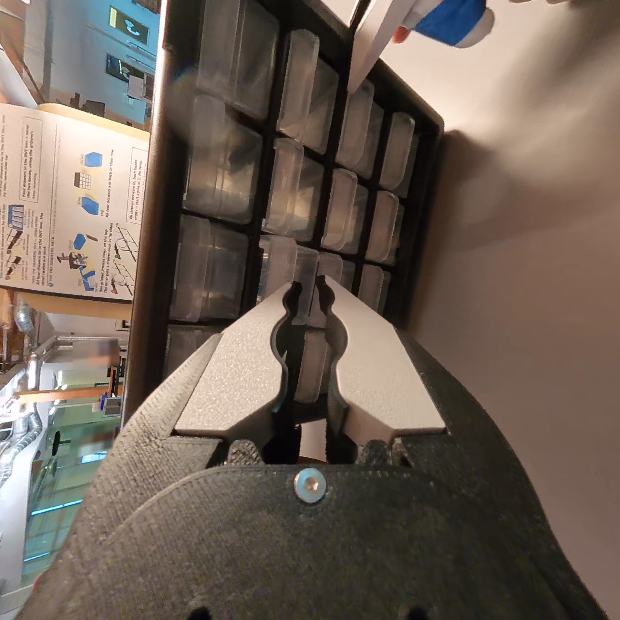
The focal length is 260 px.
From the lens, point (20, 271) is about 17 inches away.
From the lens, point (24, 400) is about 192 inches away.
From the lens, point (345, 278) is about 8 inches away.
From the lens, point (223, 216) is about 6 inches away.
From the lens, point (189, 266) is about 5 inches away.
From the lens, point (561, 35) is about 7 inches away.
